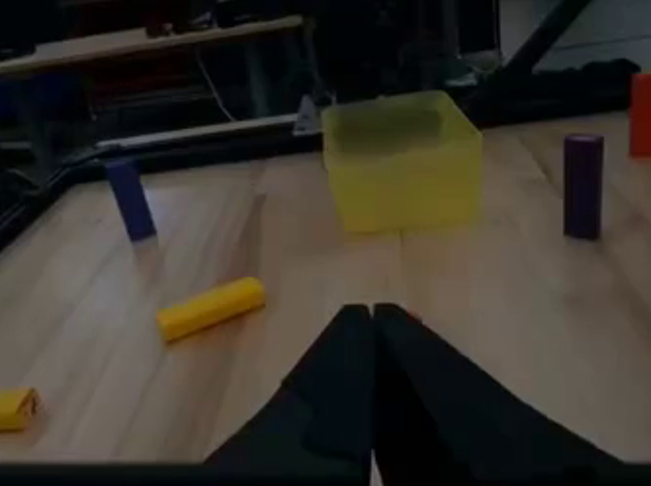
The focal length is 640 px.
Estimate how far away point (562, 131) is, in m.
0.679
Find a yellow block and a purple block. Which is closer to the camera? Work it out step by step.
Yellow block: at (231, 299), depth ≈ 43.8 cm
Purple block: at (124, 172), depth ≈ 56.6 cm
Compare the depths: 43.8 < 56.6
Answer: yellow block
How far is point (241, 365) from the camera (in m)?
0.390
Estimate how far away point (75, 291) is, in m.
0.516
